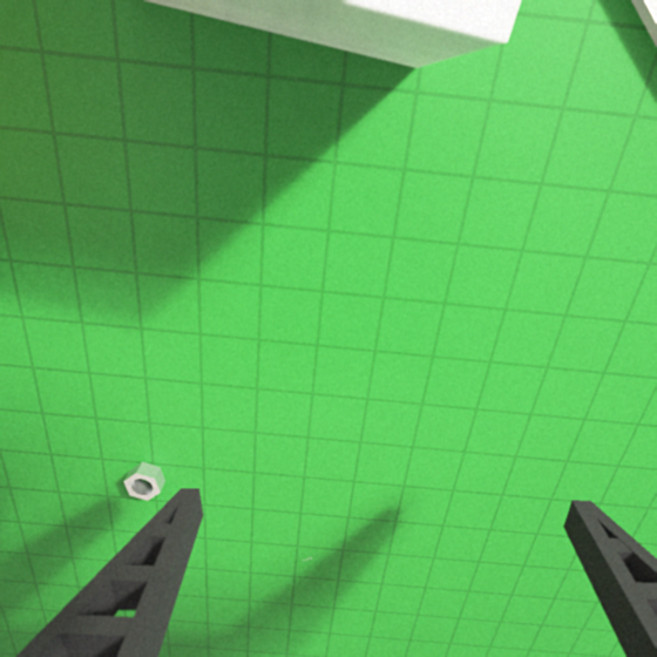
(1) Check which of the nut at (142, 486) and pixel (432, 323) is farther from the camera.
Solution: The nut at (142, 486)
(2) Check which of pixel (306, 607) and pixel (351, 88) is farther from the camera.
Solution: Pixel (306, 607)
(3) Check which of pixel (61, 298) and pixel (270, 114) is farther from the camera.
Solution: Pixel (61, 298)
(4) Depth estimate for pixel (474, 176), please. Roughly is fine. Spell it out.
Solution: One hundred seven millimetres
